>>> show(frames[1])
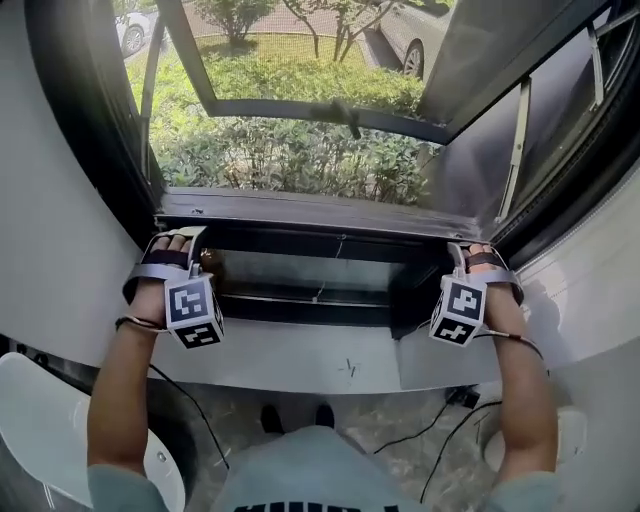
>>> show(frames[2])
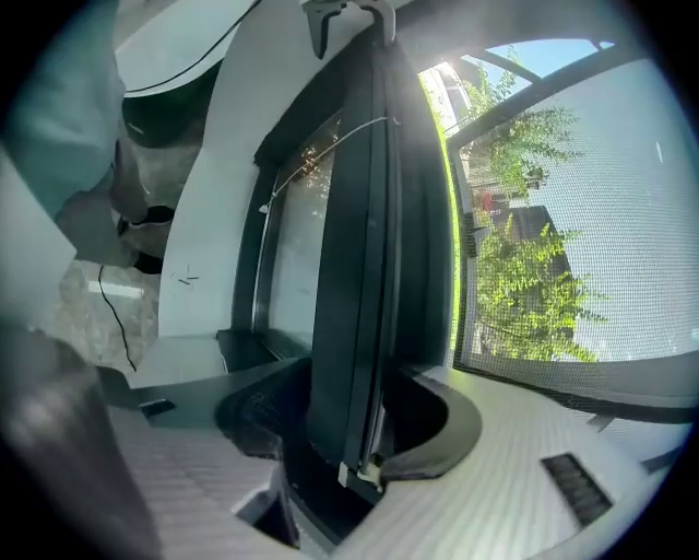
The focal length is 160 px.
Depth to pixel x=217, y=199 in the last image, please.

That's 528 mm.

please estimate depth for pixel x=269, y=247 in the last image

Depth: 635 mm.

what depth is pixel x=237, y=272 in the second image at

Roughly 584 mm from the viewpoint.

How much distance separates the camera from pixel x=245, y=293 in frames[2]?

Pixel x=245, y=293 in frames[2] sits about 595 mm away.

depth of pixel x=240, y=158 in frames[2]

The depth is 571 mm.

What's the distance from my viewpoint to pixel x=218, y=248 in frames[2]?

I'd say 545 mm.

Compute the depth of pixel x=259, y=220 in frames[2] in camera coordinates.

It's roughly 637 mm from the lens.

